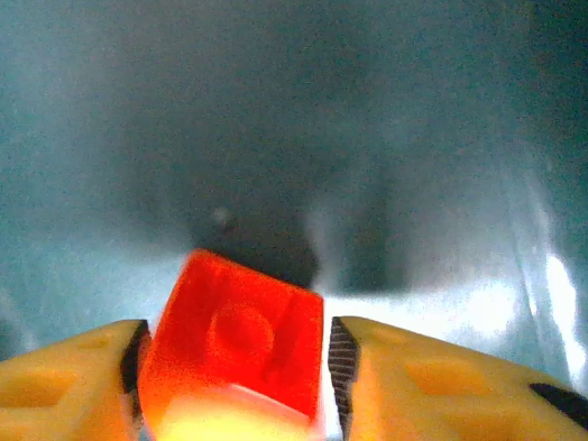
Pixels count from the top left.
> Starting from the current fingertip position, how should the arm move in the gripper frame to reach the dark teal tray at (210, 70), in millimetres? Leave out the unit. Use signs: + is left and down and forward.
[6, -52, 23]
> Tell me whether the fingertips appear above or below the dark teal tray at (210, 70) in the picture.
below
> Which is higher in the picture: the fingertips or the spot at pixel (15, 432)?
the fingertips
